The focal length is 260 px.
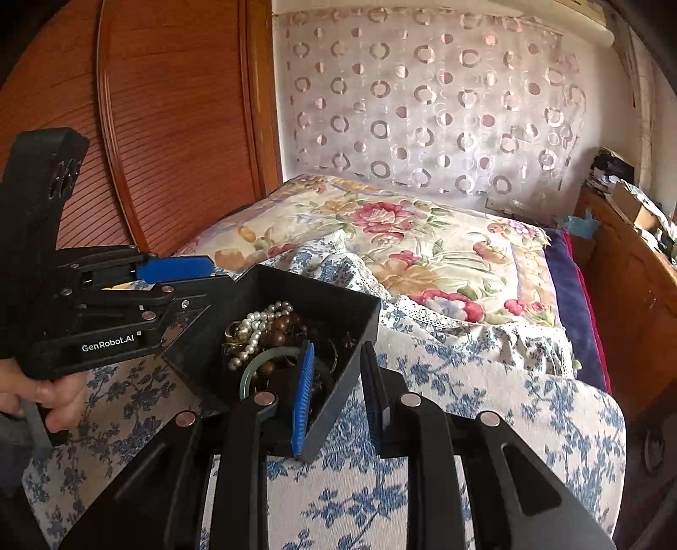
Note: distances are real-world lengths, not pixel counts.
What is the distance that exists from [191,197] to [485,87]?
1846 mm

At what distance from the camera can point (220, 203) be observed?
3.457 feet

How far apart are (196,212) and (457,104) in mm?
1701

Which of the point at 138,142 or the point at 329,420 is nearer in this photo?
the point at 329,420

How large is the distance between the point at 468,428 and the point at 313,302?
0.574 feet

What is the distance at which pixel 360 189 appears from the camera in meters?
1.260

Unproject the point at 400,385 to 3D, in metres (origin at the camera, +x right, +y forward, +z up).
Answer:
(0.023, 0.088, -0.036)

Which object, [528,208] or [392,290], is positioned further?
[528,208]

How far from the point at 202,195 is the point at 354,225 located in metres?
0.652

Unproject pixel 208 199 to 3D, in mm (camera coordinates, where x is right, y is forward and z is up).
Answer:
(-555, 984, 372)

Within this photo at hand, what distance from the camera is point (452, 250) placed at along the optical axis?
0.858m

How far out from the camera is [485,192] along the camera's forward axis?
159.6 centimetres

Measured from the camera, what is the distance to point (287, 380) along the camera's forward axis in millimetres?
86

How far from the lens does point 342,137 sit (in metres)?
1.794

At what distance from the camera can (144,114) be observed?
55.7cm

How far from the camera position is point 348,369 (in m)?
0.158

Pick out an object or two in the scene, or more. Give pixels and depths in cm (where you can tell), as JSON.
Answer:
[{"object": "wooden headboard", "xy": [169, 127], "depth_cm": 68.0}, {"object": "box", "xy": [322, 288], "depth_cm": 21.5}, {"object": "green bangle", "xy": [254, 368]}]

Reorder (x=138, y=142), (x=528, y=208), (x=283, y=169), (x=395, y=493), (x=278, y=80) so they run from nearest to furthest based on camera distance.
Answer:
(x=395, y=493) → (x=138, y=142) → (x=528, y=208) → (x=278, y=80) → (x=283, y=169)
